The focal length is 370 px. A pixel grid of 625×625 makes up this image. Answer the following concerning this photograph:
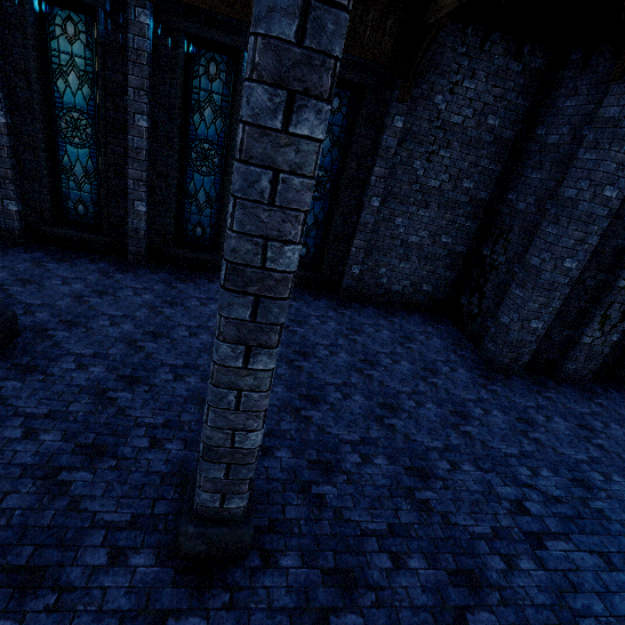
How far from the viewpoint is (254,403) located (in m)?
2.92

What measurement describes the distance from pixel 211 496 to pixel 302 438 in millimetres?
2319

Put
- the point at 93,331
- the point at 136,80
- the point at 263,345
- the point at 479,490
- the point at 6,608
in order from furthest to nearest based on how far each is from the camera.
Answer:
the point at 136,80, the point at 93,331, the point at 479,490, the point at 6,608, the point at 263,345

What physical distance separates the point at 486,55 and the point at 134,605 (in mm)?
11973

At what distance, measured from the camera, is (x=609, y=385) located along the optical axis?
9.91 meters

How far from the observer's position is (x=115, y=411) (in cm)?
516

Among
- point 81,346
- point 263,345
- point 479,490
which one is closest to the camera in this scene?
point 263,345

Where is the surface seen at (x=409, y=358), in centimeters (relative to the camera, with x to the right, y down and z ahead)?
(232, 112, 872)

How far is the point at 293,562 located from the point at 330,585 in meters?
0.45

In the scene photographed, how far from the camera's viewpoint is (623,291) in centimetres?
846

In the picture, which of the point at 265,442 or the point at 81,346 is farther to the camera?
the point at 81,346

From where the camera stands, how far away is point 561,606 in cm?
402

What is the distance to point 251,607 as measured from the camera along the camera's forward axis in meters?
3.34

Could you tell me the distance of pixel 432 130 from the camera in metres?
9.60

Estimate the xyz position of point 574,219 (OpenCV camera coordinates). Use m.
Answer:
(5.31, -1.86, 7.56)

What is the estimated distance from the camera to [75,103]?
347 inches

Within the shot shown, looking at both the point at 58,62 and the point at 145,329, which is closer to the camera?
the point at 145,329

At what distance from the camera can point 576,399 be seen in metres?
8.74

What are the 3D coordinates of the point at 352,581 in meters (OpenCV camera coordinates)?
(0.43, 2.88, 3.77)

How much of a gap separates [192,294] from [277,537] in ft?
21.4

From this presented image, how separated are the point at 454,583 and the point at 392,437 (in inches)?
88.8

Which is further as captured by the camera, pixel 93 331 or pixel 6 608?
pixel 93 331

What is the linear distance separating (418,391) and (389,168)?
19.3 ft
